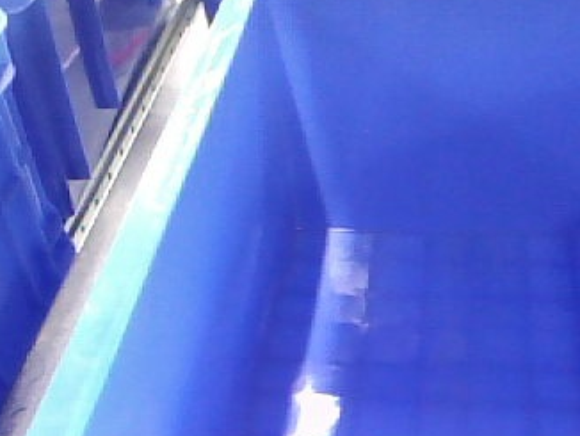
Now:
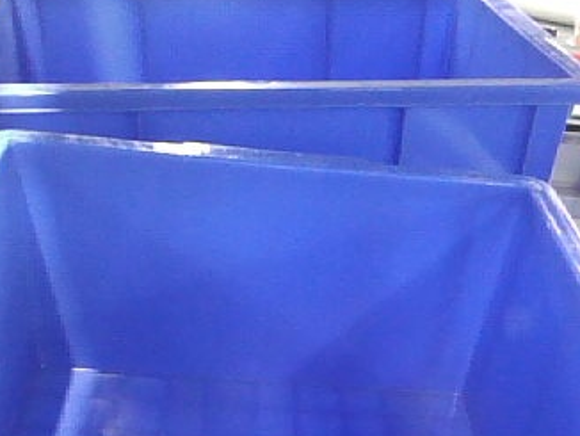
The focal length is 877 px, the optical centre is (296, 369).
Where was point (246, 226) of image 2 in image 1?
[521, 55]
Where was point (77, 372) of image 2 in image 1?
[333, 233]
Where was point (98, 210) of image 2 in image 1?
[354, 52]
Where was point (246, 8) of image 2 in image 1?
out of view
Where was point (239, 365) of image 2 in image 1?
[506, 218]
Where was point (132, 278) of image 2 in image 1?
[390, 127]
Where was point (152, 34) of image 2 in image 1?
out of view
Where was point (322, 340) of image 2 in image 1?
out of view
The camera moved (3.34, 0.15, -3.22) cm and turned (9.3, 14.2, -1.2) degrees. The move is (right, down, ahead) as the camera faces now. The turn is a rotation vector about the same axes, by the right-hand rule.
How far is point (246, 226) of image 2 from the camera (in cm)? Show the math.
In image 1: (521, 55)
Lens distortion: small
Without the rotation = (521, 55) rotated by (-9.3, -14.2, 1.2) degrees = (298, 218)
Disparity in x = 298 - 246 = 52 px
Pixels from centre = 298 - 296 = 2 px
Depth = (focal length × move right - pixels from centre × move ahead) / disparity = (877 × 3.34 - 2 × (-3.22)) / 52 = (2929.18 - (-6.44)) / 52 = 2935.62 / 52 = 56.5 cm
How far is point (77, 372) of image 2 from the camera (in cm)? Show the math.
In image 1: (333, 233)
Lens distortion: small
Without the rotation = (333, 233) rotated by (-9.3, -14.2, 1.2) degrees = (115, 374)
Disparity in x = 115 - 77 = 38 px
Pixels from centre = 115 - 296 = -181 px
Depth = (focal length × move right - pixels from centre × move ahead) / disparity = (877 × 3.34 - (-181) × (-3.22)) / 38 = (2929.18 - 582.82) / 38 = 2346.36 / 38 = 61.7 cm
